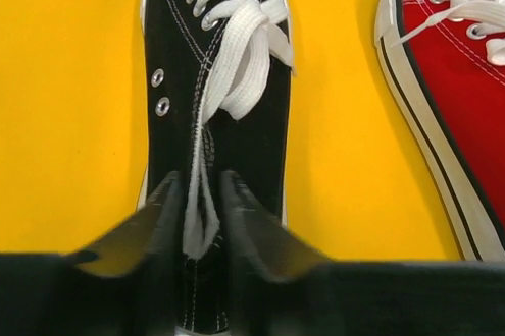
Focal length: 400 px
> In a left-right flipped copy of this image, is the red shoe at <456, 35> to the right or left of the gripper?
left
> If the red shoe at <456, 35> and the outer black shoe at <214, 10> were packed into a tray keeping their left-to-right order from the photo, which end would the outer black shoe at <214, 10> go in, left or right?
left
